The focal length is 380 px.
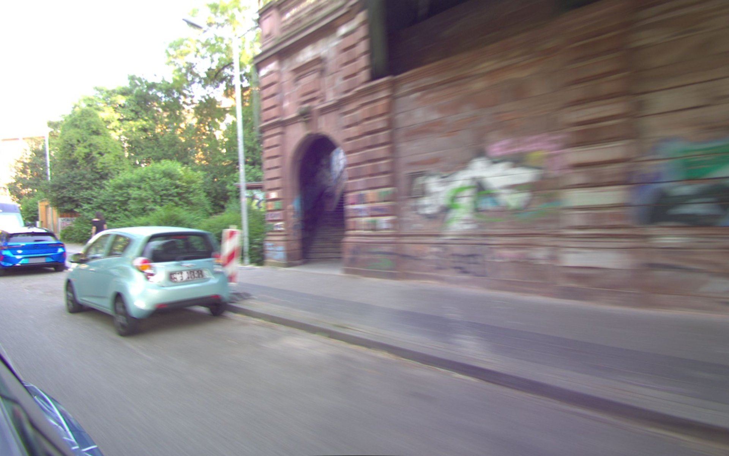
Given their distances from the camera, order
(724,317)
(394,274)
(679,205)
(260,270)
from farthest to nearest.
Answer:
(260,270)
(394,274)
(679,205)
(724,317)

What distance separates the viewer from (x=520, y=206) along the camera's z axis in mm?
6567

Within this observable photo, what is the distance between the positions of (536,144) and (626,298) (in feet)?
8.72

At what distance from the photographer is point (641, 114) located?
538 centimetres

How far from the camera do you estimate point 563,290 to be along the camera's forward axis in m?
5.97

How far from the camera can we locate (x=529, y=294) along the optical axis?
21.2ft

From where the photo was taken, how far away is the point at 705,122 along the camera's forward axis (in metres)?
4.94

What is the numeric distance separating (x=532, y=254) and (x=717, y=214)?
7.67 ft

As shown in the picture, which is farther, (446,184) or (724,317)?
(446,184)

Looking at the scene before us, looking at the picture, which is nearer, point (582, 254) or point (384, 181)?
point (582, 254)

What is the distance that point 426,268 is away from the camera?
25.6 feet

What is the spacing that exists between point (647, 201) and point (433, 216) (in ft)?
11.5

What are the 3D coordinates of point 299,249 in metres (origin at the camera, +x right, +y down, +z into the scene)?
(-1.79, 0.66, 11.36)

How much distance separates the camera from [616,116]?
5.45 metres

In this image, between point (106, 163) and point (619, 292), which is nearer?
point (619, 292)

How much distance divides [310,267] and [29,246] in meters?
8.69

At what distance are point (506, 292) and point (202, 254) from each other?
5156mm

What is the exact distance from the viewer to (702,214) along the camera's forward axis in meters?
5.01

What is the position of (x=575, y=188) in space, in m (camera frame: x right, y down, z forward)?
(3.36, -0.57, 5.87)

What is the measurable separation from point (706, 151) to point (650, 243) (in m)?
1.32

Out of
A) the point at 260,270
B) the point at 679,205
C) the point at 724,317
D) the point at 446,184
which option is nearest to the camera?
the point at 724,317

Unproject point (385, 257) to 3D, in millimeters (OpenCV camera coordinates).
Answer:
(579, 663, 8388)

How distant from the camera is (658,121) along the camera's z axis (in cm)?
526
